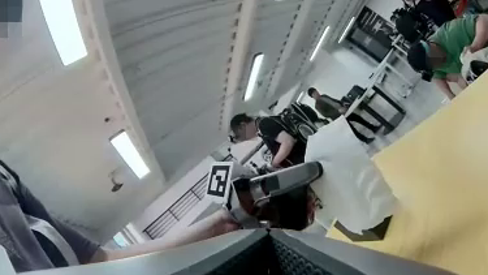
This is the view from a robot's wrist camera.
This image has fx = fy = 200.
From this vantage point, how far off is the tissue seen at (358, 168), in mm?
228 mm
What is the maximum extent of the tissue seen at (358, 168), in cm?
14.4 cm
